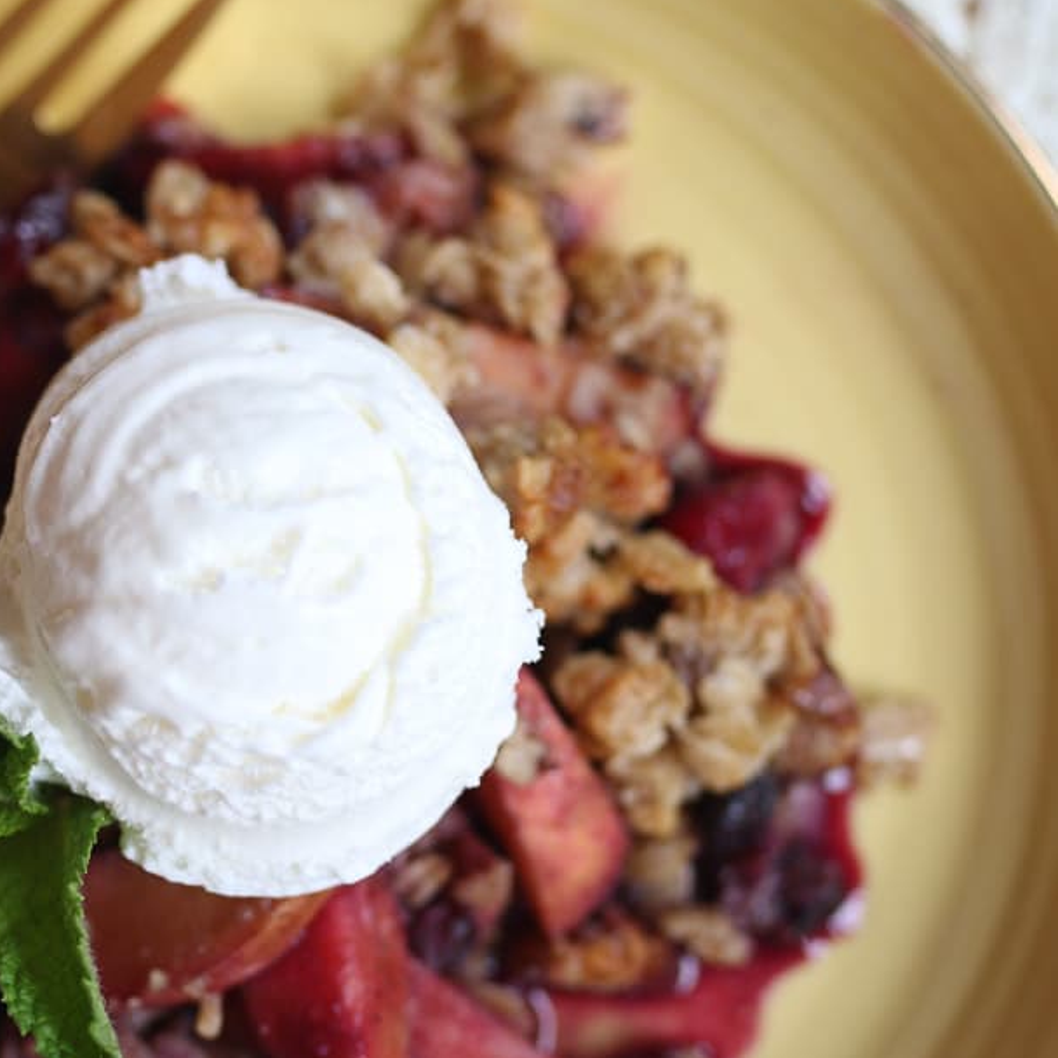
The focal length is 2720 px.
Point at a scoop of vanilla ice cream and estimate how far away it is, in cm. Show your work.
Position in the image: (249, 594)
Endpoints: (145, 275), (336, 884)
Apparent span = sqrt((336 - 145)**2 + (884 - 275)**2) = 638 px
True span ~ 6.2 cm
Depth = focal length * true span / apparent span = 2720 * 6.2 / 638 = 26.4 cm
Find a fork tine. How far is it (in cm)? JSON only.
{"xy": [110, 7], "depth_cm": 33.3}
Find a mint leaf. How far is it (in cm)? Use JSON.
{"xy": [47, 950], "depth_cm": 27.7}
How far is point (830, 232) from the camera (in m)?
0.341
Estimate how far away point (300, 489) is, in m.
0.261
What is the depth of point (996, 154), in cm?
33.1
